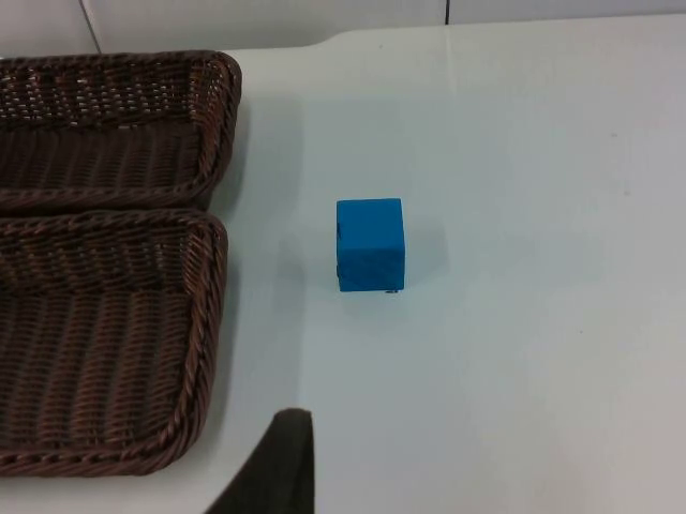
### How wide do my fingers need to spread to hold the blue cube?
4.7 centimetres

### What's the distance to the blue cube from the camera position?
45.3 centimetres

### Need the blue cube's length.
6.7 centimetres

